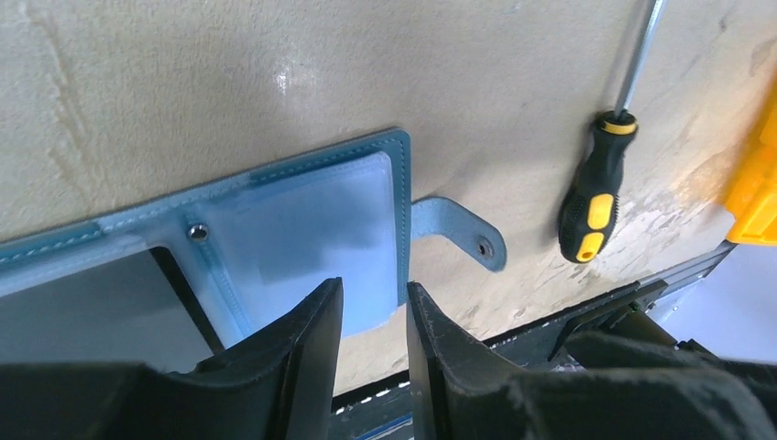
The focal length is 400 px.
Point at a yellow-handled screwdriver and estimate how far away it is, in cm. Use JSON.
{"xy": [589, 206], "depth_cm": 22.3}
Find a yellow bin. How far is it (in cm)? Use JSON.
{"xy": [751, 201], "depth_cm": 38.5}
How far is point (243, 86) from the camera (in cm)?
10.8
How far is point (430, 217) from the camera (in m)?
0.18
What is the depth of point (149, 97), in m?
0.10
